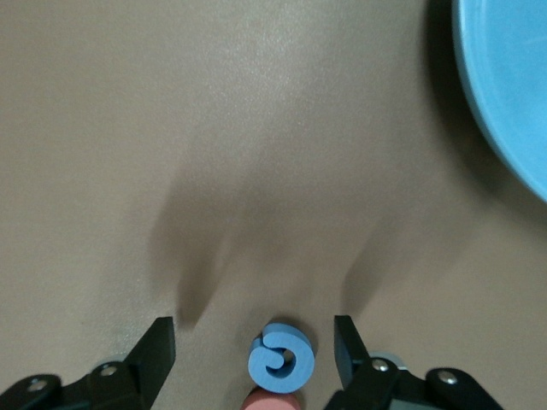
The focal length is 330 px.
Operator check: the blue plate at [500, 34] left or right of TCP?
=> Relative to the end effector, the blue plate at [500, 34] falls on the right.
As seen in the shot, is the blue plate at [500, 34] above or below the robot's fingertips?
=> In the shot, the blue plate at [500, 34] is above the robot's fingertips.
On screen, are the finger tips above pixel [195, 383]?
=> Yes.
